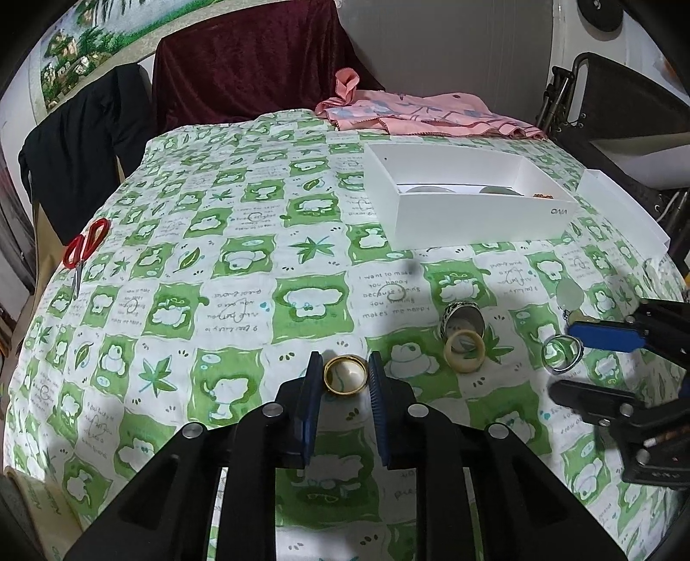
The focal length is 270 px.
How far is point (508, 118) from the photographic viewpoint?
48.7 centimetres

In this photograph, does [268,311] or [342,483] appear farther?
[268,311]

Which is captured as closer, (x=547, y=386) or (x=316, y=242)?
(x=547, y=386)

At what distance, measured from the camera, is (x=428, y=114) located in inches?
15.69

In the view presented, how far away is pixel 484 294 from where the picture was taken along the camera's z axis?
0.155m

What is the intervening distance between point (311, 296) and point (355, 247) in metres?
0.051

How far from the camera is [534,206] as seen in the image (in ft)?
0.533

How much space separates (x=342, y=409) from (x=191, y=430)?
0.069m

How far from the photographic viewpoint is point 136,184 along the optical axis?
0.308 m

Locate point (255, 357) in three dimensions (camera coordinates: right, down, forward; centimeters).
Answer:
(-4.8, 3.3, 13.0)

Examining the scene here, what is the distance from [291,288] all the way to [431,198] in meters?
0.103

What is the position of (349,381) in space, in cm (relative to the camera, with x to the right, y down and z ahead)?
(0.1, 4.2, 12.3)

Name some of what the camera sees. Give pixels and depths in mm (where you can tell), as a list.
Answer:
- white box (470, 216): 165 mm
- worktop (268, 242): 188 mm
- gold ring (345, 374)

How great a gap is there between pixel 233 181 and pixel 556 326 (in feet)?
1.079

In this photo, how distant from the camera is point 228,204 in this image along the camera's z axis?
227mm

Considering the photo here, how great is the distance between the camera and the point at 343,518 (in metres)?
0.080

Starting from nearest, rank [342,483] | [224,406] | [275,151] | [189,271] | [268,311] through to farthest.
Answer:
[342,483] → [224,406] → [268,311] → [189,271] → [275,151]

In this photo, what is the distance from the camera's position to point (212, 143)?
1.237 ft
